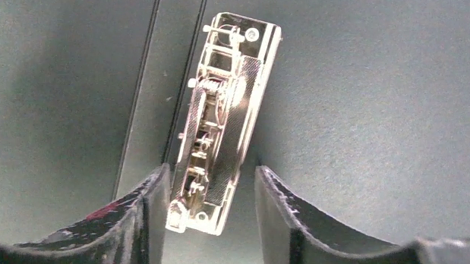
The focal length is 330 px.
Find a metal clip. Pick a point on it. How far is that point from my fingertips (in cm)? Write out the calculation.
Where the fingertips would meet: pixel (212, 172), depth ≈ 14.9 cm
Metal clip: pixel (241, 42), depth ≈ 14.2 cm
Ahead = object depth - fingertip depth = 14.2 - 14.9 = -0.7 cm
Right of the fingertips ≈ 1.3 cm
Down from the fingertips ≈ -5.7 cm
Straight-line distance = sqrt(ahead^2 + right^2 + down^2) = sqrt((-0.7)^2 + 1.3^2 + (-5.7)^2) = 5.9 cm
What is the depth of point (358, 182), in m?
0.151
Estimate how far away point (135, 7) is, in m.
0.146
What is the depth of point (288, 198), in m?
0.104
